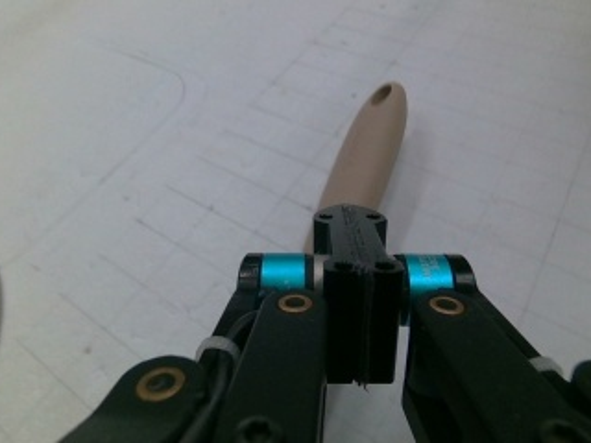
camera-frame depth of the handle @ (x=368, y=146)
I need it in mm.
139
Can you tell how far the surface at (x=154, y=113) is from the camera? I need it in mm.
204
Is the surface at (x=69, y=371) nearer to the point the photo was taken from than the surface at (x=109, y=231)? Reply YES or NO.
YES
